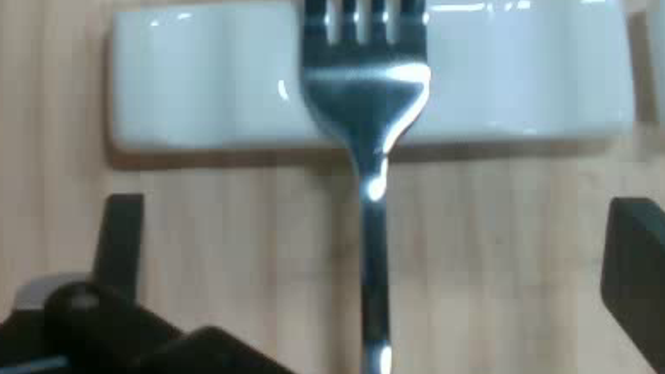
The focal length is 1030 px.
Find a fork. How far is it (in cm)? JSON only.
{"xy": [371, 57], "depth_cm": 22.7}
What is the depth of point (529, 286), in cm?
22.5
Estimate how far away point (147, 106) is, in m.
0.232
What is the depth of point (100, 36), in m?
0.247
